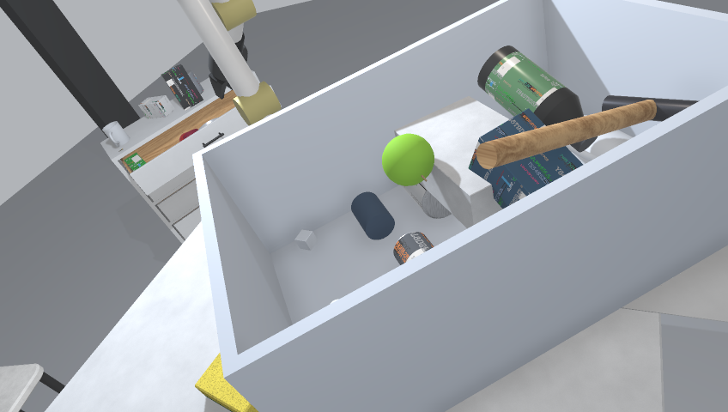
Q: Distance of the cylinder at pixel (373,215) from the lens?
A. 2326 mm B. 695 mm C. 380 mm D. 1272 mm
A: B.
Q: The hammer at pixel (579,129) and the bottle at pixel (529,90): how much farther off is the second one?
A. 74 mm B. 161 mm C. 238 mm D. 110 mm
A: A.
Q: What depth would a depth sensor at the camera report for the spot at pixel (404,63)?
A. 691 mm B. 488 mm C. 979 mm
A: A.
